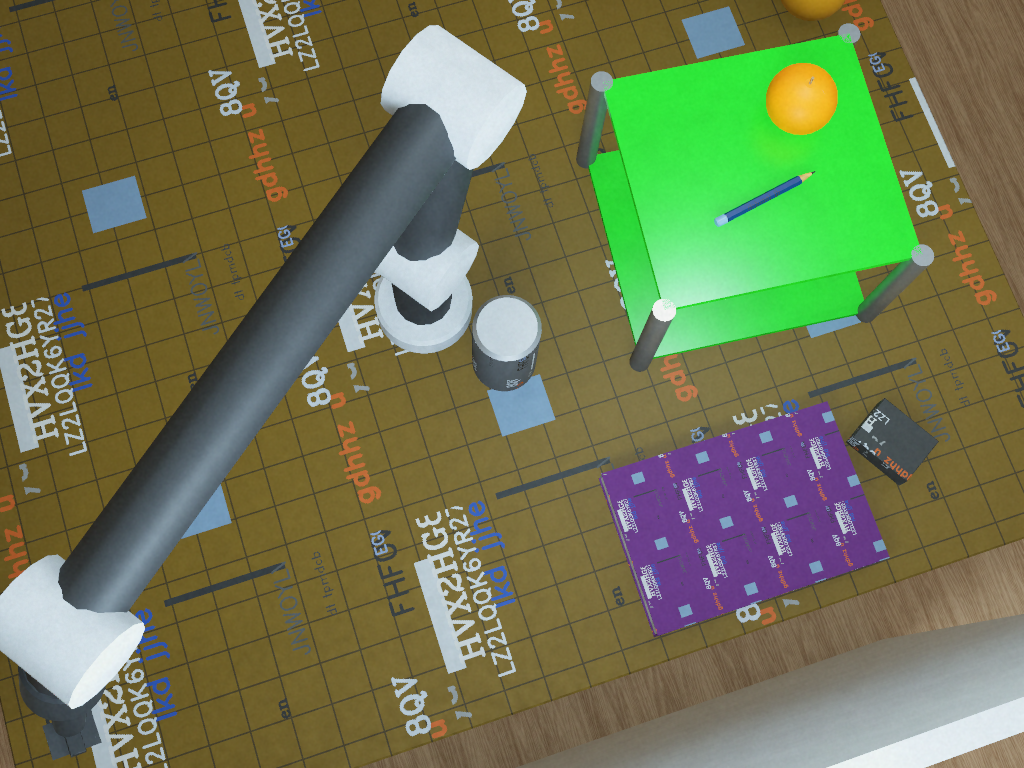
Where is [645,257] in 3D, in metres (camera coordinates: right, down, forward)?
(0.142, -0.134, 1.327)

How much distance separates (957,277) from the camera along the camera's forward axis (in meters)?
1.339

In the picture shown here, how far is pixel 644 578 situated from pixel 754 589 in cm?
10.8

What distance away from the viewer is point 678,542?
4.034 ft

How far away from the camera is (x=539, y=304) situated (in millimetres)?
1317

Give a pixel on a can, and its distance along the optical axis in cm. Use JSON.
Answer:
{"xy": [505, 342], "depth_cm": 117.8}

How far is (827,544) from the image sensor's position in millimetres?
1234

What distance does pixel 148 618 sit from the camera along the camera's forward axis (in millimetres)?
1222

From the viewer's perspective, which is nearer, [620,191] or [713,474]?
[713,474]

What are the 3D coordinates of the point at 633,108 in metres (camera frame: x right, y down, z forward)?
(0.115, -0.262, 1.187)

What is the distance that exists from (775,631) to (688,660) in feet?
0.513

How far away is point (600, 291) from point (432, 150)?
1.400ft

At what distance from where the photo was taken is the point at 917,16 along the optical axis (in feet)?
7.902

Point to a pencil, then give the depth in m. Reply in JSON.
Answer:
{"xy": [761, 199], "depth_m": 1.158}

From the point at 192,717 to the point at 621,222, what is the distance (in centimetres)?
66.4

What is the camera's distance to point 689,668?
2.081 m

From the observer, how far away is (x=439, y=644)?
1.224 m

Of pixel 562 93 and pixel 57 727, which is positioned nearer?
pixel 57 727
